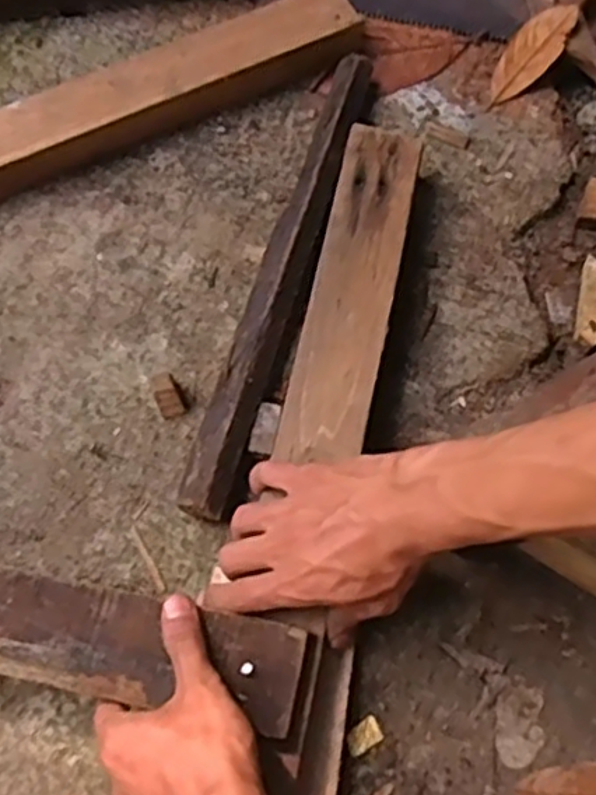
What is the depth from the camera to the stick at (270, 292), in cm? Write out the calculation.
Opposite edges: (357, 54), (200, 521)
True span across the line of sight ≈ 38.1 cm
Apparent span = √((357 − 200)² + (521 − 54)²) = 493 px
Focal length ≈ 820 px
Distance from the camera = focal length × true span / apparent span = 820 × 38.1 / 493 = 63.4 cm
